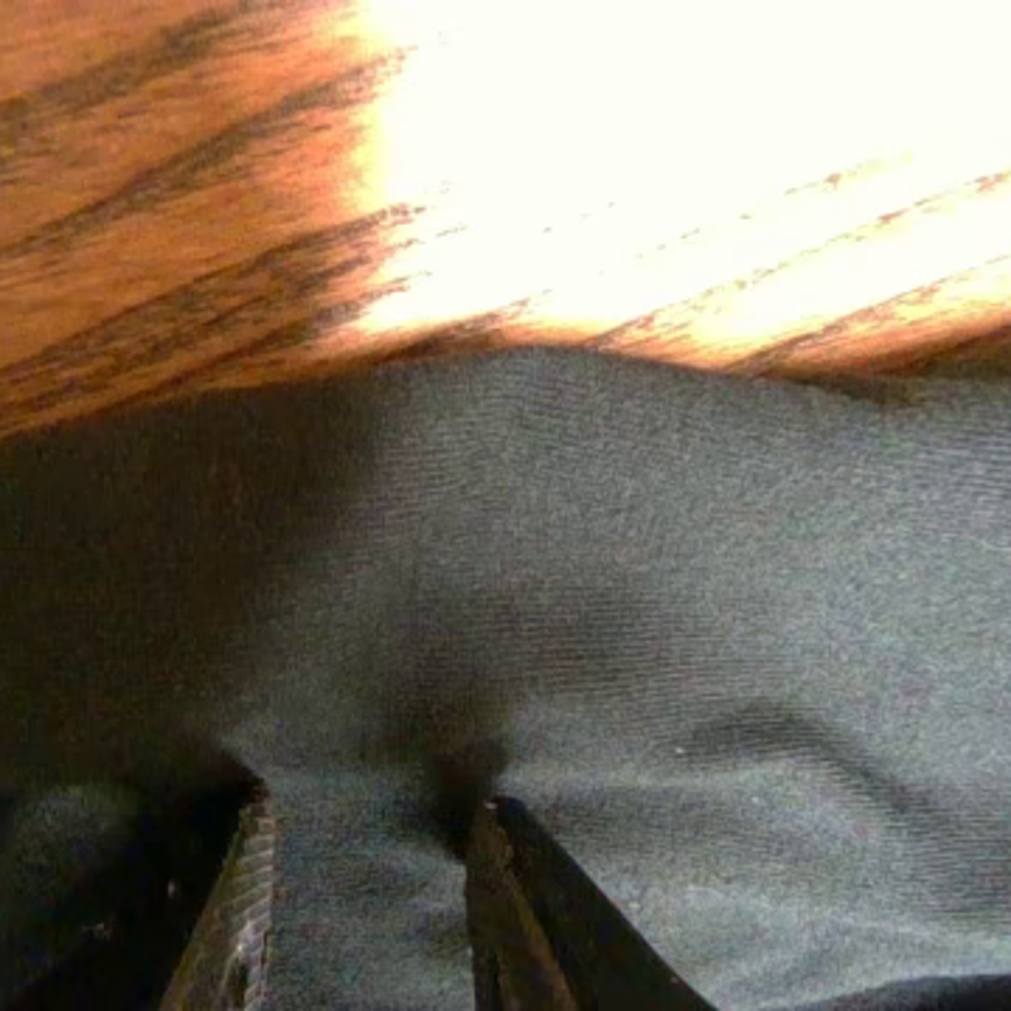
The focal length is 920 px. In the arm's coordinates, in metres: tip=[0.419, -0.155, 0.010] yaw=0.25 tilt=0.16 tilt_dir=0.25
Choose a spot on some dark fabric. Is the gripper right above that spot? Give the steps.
Dark fabric: pixel (832, 633)
Spot straight below the gripper: (364, 814)
Gap right in the picture: about 0.049 m
Gap up in the picture: about 0.019 m
Picture right, in the arm's axes = (cos(yaw), sin(yaw)) = (cos(0.25), sin(0.25)) = (0.969, 0.247)
Picture up, in the arm's axes = (-sin(yaw), cos(yaw)) = (-0.247, 0.969)
Move = gap right * picture right + gap up * picture up = 0.049 * (0.969, 0.247) + 0.019 * (-0.247, 0.969) = (0.043, 0.031) m
New position = tip + move = (0.419, -0.155) + (0.043, 0.031) = (0.462, -0.124) m
Length of the move = sqrt(0.043^2 + 0.031^2) = 0.053 m
Lined up (within 0.02 m)? 0.053 >= 0.02, so no
